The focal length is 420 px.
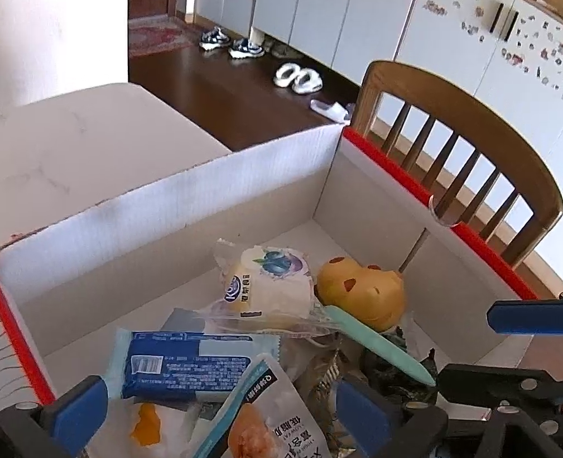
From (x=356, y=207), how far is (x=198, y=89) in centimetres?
192.6

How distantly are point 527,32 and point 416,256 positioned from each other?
5.003 feet

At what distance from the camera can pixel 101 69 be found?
1140mm

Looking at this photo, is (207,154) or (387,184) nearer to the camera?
(387,184)

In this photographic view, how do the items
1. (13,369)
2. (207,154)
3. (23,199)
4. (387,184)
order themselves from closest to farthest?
(13,369), (387,184), (23,199), (207,154)

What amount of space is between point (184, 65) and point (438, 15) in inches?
55.83

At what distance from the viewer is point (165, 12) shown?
9.105 ft

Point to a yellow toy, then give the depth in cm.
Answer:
[360,292], 28.1 cm

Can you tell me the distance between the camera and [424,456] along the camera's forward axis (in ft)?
0.24

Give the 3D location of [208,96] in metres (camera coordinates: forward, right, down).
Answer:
(2.042, -0.351, -0.679)

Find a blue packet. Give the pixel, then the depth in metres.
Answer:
[195,363], 0.218 metres

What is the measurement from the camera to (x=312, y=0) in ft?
6.54

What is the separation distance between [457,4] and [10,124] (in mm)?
1695

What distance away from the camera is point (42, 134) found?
1.372 feet

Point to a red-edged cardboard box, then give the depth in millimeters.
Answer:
(171, 200), 252 millimeters

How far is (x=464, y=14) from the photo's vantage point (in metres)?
1.46

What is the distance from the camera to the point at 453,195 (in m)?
0.78

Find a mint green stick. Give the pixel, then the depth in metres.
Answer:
(376, 345), 0.263 metres

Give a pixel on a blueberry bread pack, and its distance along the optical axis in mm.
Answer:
(268, 282), 244 mm

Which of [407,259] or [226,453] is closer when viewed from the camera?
[226,453]

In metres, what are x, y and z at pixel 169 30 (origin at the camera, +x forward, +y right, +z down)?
(2.574, -0.714, -1.379)

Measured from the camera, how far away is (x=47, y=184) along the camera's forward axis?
0.37 metres
